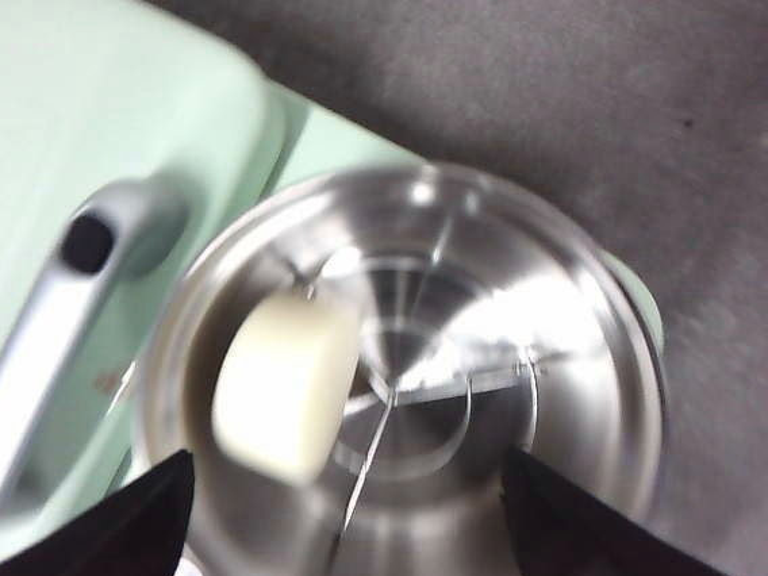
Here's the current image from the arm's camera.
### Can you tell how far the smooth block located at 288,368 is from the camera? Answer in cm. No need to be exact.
I'd say 18 cm.

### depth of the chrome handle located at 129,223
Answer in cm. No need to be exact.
Around 19 cm.

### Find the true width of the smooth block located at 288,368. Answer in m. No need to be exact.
Probably around 0.04 m.

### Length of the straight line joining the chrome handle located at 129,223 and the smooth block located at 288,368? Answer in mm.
They're about 66 mm apart.

